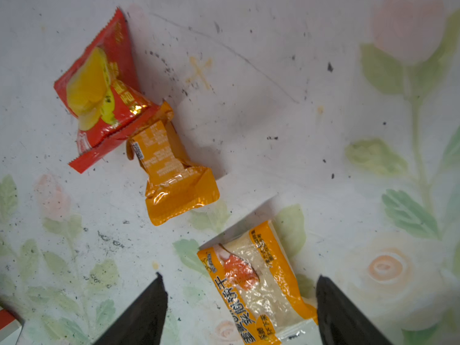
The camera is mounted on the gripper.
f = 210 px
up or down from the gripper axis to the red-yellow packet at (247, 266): down
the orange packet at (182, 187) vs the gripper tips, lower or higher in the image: higher
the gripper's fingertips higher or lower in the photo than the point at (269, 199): lower
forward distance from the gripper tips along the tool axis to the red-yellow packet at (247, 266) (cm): 5.3
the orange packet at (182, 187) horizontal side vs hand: left
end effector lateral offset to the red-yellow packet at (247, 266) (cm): right: 0.7
